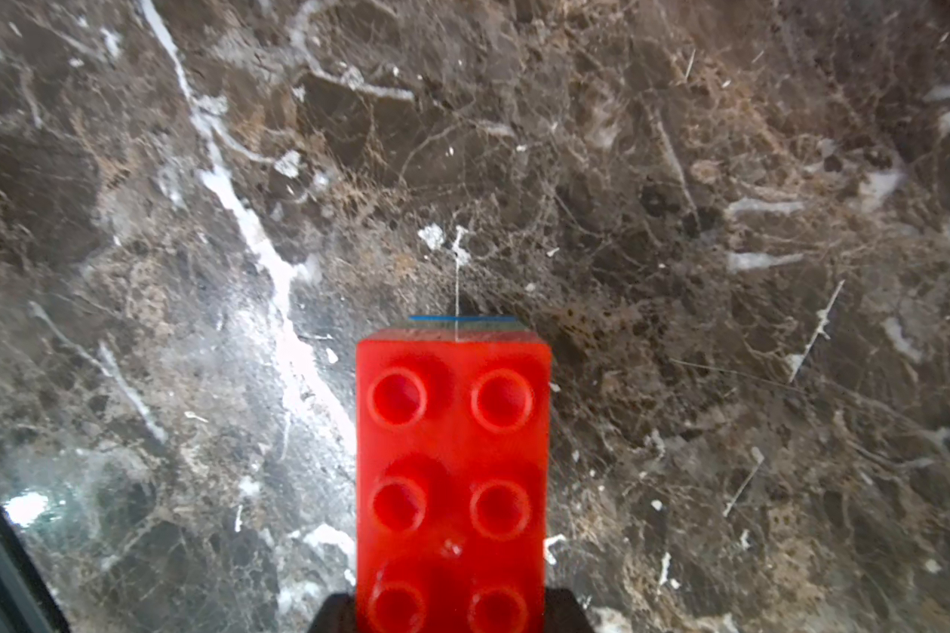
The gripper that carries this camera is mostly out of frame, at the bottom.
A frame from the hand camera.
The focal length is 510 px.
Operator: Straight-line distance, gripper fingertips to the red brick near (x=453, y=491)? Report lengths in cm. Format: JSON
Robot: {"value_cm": 2.9}
